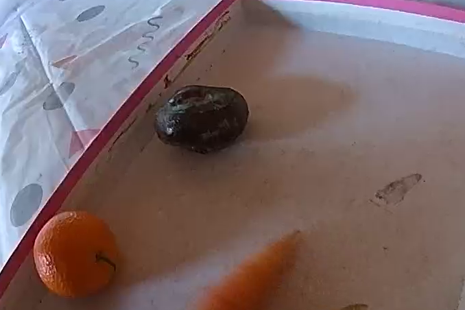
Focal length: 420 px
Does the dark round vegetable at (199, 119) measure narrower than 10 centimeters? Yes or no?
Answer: yes
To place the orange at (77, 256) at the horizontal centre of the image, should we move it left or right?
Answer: right
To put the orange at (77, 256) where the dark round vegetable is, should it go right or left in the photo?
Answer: right
